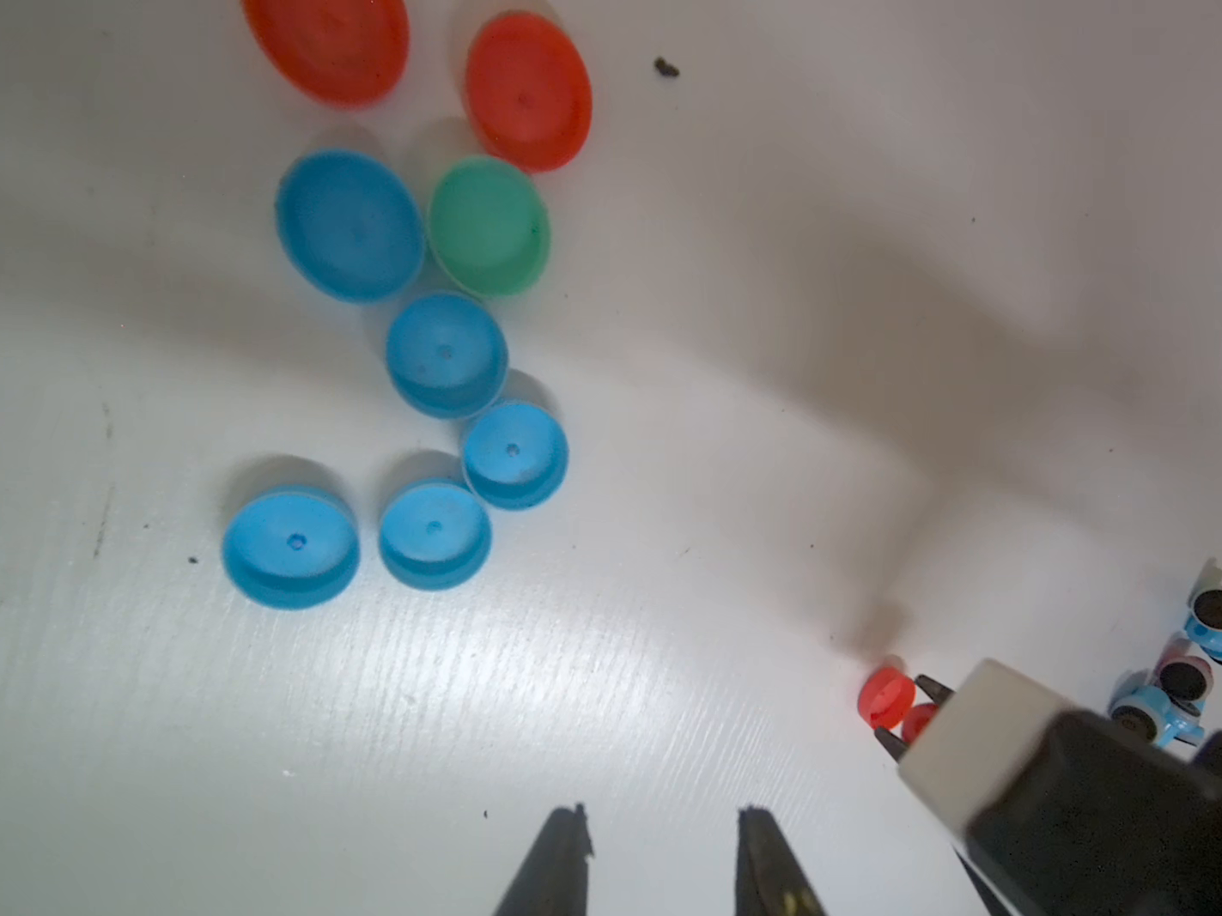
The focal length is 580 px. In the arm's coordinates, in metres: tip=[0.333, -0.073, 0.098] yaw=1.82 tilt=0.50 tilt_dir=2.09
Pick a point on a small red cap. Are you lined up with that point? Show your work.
Small red cap: at (524, 66)
Where the gripper would land: (526, 609)
Gap right in the image ≈ 0.007 m
Gap up in the image ≈ 0.122 m
Image right, in the arm's axes = (cos(yaw), sin(yaw)) = (cos(1.82), sin(1.82)) = (-0.247, 0.969)
Image up, in the arm's axes = (-sin(yaw), cos(yaw)) = (-0.969, -0.247)
Move = gap right × image right + gap up × image up = 0.007 × (-0.247, 0.969) + 0.122 × (-0.969, -0.247) = (-0.120, -0.023) m
Goal = tip + move = (0.333, -0.073) + (-0.120, -0.023) = (0.213, -0.096) m
Length of the move = √((-0.120)² + (-0.023)²) = 0.122 m
Lined up (within 0.02 m)? 0.122 ≥ 0.02, so no
